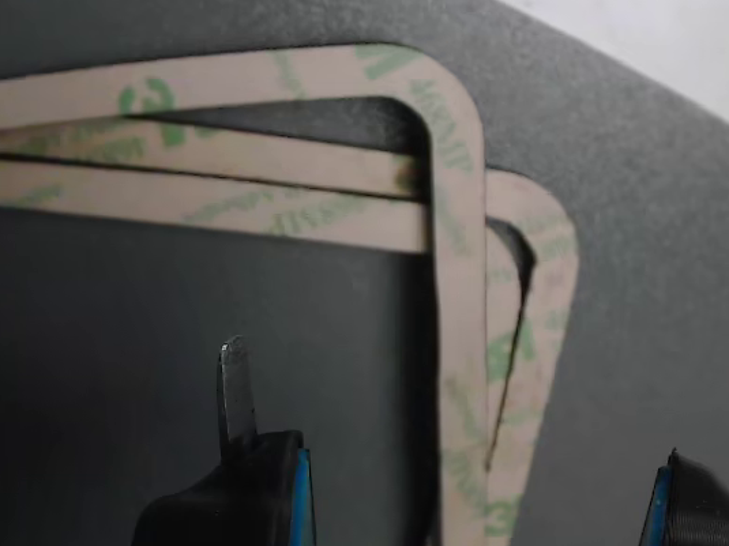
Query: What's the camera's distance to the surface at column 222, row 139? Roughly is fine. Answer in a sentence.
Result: The surface at column 222, row 139 has a depth from the camera of 207 mm.
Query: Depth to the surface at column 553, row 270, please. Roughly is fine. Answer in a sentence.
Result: The estimated depth of the surface at column 553, row 270 from the camera is 222 mm.
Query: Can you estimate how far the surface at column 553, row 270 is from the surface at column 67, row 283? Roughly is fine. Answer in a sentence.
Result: The vector from the surface at column 67, row 283 to the surface at column 553, row 270 has a length of 118 mm.
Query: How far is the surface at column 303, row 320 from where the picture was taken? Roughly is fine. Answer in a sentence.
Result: The estimated depth of the surface at column 303, row 320 from the camera is 229 mm.
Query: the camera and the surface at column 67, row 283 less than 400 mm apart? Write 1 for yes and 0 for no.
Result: 1
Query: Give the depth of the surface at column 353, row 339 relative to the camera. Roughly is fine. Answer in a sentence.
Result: From where the picture was taken, the surface at column 353, row 339 is about 231 mm away.
